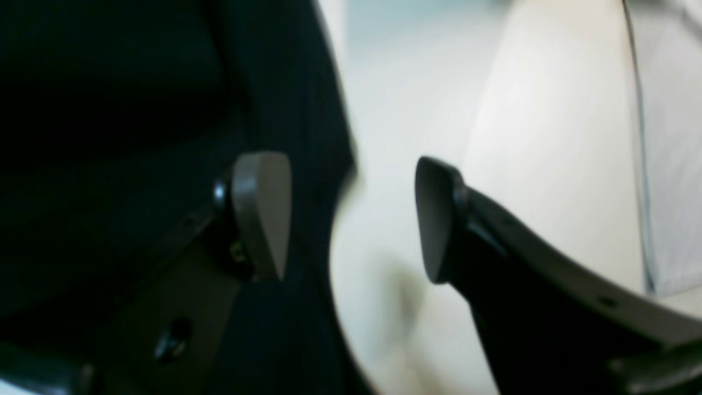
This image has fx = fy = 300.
**How much distance separates the camera from the surface at (335, 179)?**
198 mm

**Is the surface at (325, 250) nearer to the camera than the surface at (530, 169), or the other way round?**
the surface at (325, 250)

**Estimate how far from the lens the surface at (400, 244) is.**
210 mm

